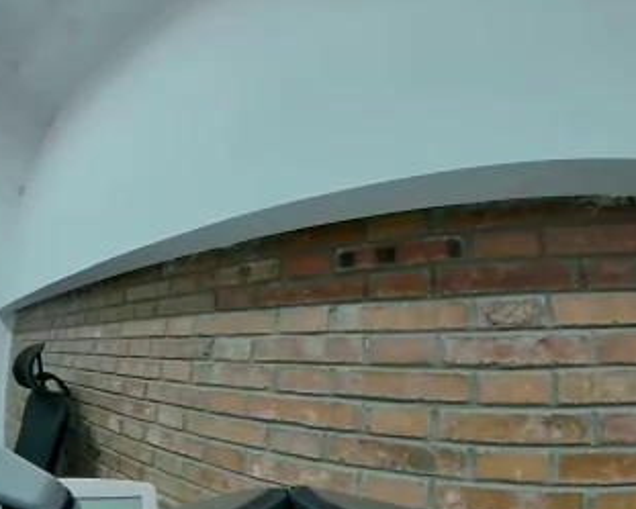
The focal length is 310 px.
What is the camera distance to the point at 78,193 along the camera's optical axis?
3.754 feet

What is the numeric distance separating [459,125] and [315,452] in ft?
1.934

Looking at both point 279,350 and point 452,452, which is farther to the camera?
point 279,350

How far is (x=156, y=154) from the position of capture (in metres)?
0.869

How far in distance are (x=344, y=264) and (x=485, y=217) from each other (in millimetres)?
272

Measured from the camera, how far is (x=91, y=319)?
3.347 ft

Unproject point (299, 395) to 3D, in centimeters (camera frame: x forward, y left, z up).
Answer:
(53.4, 3.3, -26.2)

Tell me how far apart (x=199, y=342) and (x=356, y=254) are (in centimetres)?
43.3

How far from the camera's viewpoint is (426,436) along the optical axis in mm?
415

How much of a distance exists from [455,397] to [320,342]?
26.0 cm

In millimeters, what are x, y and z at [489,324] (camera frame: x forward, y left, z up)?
(453, -275, -99)

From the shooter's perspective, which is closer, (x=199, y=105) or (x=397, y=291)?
(x=397, y=291)

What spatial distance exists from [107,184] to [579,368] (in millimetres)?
1366

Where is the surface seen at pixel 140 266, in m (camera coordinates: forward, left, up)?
(0.868, 0.541, -0.018)

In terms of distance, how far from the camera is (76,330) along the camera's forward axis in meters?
1.067

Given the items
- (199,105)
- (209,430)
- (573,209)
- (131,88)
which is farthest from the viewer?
(131,88)

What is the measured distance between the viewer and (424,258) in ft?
1.792

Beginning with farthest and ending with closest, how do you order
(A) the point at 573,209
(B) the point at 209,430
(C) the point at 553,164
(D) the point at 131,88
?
(D) the point at 131,88
(B) the point at 209,430
(A) the point at 573,209
(C) the point at 553,164

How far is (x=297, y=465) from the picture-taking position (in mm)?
475

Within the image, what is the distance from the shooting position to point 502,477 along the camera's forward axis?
342mm

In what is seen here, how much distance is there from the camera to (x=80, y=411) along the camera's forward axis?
862 mm

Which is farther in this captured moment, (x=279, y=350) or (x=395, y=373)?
(x=279, y=350)

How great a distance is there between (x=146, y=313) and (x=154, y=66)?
112.9 centimetres
